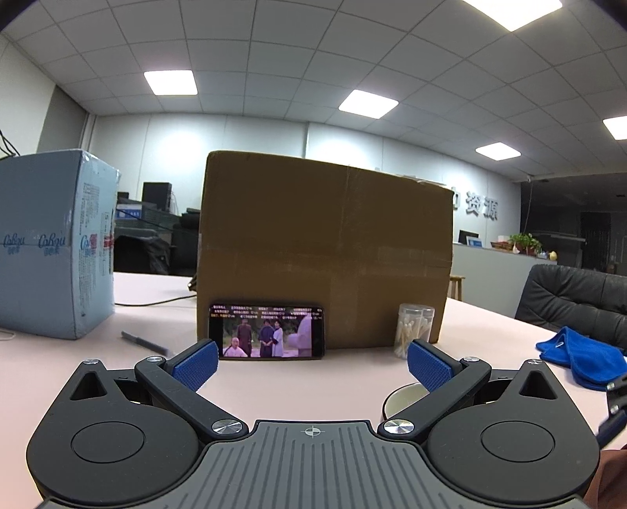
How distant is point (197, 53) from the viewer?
2.115 m

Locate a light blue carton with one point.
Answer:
(55, 243)

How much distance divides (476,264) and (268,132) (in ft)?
11.063

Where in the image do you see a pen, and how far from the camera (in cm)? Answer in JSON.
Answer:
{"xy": [143, 342], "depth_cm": 36.7}

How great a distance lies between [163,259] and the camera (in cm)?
145.3

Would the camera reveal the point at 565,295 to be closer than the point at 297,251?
No

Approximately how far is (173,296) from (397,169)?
4445mm

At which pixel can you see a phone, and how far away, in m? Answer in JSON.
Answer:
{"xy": [267, 331], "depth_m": 0.397}

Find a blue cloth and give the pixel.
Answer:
(580, 356)

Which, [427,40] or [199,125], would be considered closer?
[427,40]

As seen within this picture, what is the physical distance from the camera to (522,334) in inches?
22.03

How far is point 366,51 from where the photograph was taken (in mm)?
2092

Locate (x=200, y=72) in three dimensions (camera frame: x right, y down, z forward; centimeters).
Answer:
(-125.0, -219.0, 249.8)

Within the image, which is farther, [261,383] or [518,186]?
[518,186]

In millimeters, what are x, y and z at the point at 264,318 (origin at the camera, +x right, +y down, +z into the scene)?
(-69, 66, 400)

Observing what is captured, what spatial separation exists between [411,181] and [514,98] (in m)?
3.198

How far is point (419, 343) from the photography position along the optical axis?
0.134 m

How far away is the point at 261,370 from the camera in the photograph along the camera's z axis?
357 mm

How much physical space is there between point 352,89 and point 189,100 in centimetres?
215.0

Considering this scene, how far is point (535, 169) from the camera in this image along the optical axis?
4003 millimetres

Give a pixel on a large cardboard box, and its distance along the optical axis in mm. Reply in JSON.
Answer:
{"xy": [325, 251], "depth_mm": 429}

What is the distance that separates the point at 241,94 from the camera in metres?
3.112
